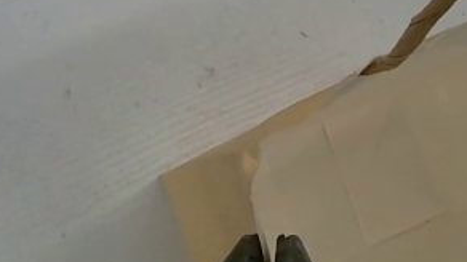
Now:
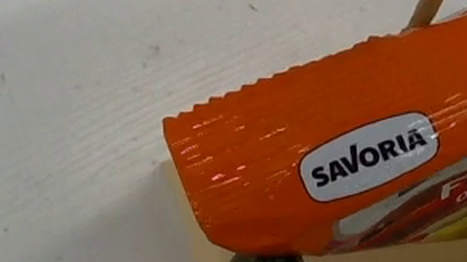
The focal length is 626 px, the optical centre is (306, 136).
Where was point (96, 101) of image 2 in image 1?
[153, 117]
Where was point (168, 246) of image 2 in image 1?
[214, 260]
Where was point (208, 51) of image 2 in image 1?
[260, 75]
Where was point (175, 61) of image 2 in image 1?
[228, 83]
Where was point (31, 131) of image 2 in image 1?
[91, 143]
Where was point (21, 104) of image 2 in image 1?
[84, 117]
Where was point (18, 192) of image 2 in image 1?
[77, 200]
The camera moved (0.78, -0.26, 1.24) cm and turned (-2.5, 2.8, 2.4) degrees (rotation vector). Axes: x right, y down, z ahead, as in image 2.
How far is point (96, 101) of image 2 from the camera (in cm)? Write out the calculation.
Match in image 1: (153, 117)
Lens distortion: small
Without the rotation = (153, 117) rotated by (2.5, -2.8, -2.4) degrees = (119, 96)
Disparity in x = 119 − 96 = 23 px
Pixels from centre = 119 − 306 = -187 px
Depth = (focal length × move right − pixels from centre × move ahead) / disparity = (626 × 0.78 − (-187) × 1.24) / 23 = (488.28 − (-231.88)) / 23 = 720.16 / 23 = 31.3 cm
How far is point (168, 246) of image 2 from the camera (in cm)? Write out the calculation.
Match in image 1: (214, 260)
Lens distortion: small
Without the rotation = (214, 260) rotated by (2.5, -2.8, -2.4) degrees = (188, 237)
Disparity in x = 188 − 168 = 20 px
Pixels from centre = 188 − 306 = -118 px
Depth = (focal length × move right − pixels from centre × move ahead) / disparity = (626 × 0.78 − (-118) × 1.24) / 20 = (488.28 − (-146.32)) / 20 = 634.6 / 20 = 31.7 cm
